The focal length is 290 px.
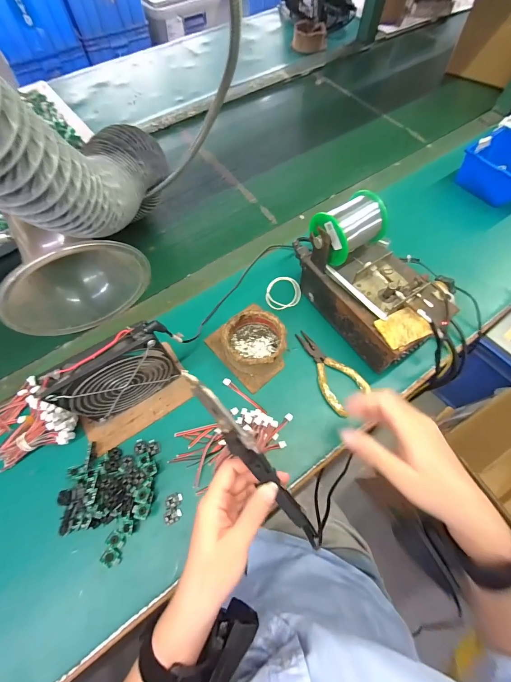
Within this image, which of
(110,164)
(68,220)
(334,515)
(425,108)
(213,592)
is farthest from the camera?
(425,108)

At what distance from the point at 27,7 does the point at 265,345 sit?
2.367 meters

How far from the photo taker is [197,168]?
0.608 meters

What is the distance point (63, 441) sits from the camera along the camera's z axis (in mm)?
351

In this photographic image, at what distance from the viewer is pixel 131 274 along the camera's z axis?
1.337ft

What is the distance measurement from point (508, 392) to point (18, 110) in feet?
2.898

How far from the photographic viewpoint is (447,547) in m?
0.273

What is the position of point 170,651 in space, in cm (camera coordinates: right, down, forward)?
(-6.7, 24.5, 23.0)

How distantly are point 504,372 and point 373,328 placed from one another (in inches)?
28.21

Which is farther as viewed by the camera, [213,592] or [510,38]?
[510,38]

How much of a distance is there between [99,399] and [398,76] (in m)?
1.154

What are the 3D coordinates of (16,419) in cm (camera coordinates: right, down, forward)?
(-31.3, 10.3, 38.1)

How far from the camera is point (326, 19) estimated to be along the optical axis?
0.834 meters

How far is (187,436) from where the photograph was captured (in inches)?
14.61

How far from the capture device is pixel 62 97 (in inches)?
28.31

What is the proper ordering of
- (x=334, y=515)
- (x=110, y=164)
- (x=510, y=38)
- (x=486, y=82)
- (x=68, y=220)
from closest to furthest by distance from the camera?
1. (x=68, y=220)
2. (x=110, y=164)
3. (x=334, y=515)
4. (x=510, y=38)
5. (x=486, y=82)

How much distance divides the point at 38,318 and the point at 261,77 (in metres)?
0.805

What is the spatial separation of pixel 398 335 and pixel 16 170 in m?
0.398

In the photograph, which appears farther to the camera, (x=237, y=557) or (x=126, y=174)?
(x=126, y=174)

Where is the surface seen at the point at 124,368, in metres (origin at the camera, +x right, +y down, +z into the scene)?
(-0.143, 0.030, 0.317)

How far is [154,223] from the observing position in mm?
542

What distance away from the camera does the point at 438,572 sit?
282 mm
